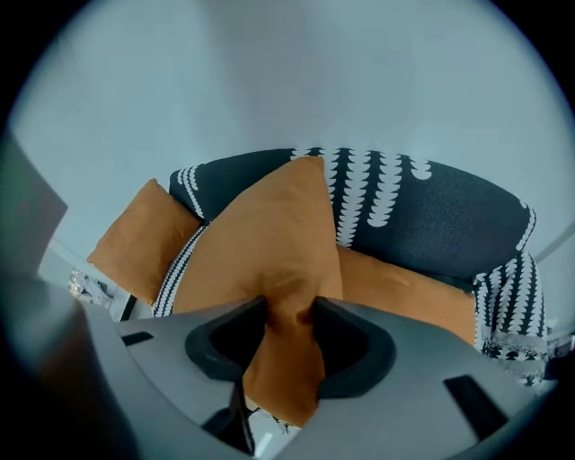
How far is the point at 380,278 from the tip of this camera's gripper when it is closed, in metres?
0.251

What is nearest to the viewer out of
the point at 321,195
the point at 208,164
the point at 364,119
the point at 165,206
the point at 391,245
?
the point at 321,195

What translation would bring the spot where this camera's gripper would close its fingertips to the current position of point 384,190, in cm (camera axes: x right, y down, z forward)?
(20.3, -13.5, 13.6)

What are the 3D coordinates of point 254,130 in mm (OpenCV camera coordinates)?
(-92, -264, 307)

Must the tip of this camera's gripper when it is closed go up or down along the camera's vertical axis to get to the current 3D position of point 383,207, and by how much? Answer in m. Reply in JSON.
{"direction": "up", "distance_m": 0.104}

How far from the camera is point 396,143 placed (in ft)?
0.691

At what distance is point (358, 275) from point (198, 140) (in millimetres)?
645

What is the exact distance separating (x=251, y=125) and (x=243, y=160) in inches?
4.34

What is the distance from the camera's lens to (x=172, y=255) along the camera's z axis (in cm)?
54.2

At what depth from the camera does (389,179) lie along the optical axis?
22.8 cm

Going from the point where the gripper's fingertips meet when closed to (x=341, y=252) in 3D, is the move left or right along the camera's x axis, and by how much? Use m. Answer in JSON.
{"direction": "right", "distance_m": 0.139}

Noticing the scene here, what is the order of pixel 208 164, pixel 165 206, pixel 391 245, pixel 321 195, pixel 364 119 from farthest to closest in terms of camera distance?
pixel 165 206 > pixel 208 164 > pixel 391 245 > pixel 364 119 > pixel 321 195

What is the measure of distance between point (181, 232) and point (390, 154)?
851mm

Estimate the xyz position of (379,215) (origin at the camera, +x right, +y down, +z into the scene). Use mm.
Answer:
(206, -35, 275)

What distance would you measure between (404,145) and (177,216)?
87.3 cm

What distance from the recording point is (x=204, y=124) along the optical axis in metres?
0.323

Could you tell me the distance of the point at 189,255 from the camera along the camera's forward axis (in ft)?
1.849

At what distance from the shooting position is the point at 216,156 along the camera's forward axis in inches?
16.74

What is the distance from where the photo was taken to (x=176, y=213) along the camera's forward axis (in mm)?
553

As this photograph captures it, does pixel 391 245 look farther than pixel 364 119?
Yes

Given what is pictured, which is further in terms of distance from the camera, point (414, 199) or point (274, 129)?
point (274, 129)

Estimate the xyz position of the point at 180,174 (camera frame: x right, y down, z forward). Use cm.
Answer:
(-52.1, -26.6, 51.9)

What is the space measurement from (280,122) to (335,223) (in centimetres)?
28.4

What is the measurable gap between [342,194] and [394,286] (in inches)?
8.95

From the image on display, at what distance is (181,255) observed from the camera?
571 millimetres

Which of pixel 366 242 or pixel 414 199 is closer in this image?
pixel 414 199

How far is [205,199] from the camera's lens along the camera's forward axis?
1.709 ft
